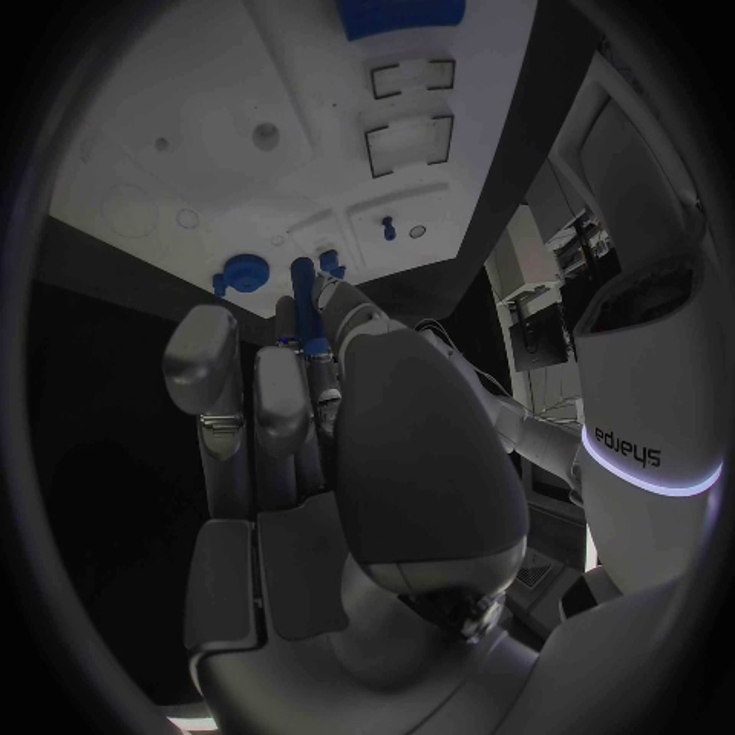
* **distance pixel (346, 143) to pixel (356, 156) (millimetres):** 15
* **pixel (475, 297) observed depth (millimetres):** 1294
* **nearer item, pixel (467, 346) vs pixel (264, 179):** pixel (264, 179)
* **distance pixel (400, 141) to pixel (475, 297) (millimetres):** 1427
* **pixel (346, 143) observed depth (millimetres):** 128
